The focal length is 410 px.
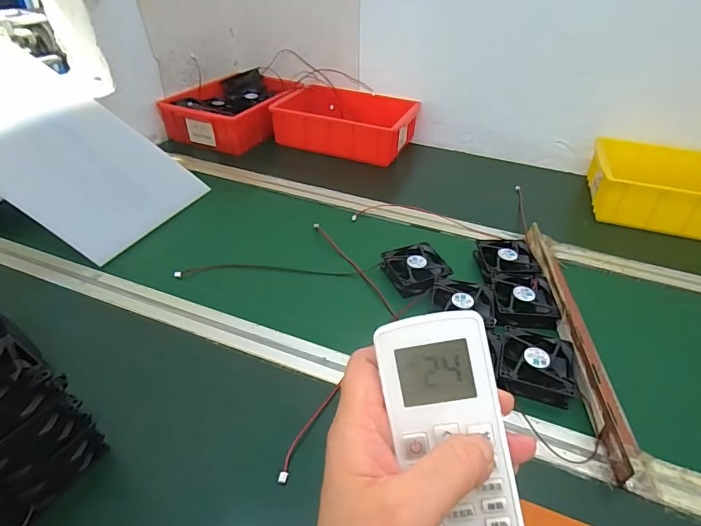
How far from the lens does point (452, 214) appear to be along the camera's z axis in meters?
1.016

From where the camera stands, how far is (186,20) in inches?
36.15

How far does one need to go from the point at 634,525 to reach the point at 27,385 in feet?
1.758

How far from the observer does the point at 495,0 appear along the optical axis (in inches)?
31.73

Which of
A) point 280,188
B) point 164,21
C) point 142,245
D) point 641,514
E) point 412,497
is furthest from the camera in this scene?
point 164,21

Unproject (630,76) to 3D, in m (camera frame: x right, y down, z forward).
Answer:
(0.546, -0.362, 0.769)

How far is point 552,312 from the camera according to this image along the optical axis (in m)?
0.514

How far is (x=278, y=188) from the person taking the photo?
0.786 m

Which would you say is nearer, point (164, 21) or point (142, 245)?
point (142, 245)

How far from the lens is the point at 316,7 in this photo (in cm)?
93.6

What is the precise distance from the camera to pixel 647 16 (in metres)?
0.715

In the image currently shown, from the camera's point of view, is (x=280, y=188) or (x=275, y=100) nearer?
(x=280, y=188)

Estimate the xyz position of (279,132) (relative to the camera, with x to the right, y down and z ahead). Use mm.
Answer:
(-154, -290, 925)

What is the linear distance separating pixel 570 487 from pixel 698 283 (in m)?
0.391

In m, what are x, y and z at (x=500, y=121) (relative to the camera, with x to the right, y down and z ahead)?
(0.340, -0.319, 0.911)

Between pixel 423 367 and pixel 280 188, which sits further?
pixel 280 188

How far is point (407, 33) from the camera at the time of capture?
2.906 feet

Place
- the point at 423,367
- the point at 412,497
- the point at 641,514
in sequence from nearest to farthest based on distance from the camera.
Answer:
1. the point at 412,497
2. the point at 423,367
3. the point at 641,514

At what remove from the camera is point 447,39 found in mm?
863

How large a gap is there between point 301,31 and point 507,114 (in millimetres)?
518

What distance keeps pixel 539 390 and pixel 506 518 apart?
27.8 centimetres

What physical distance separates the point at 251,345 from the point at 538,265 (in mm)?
418

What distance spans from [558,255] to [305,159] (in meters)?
0.593
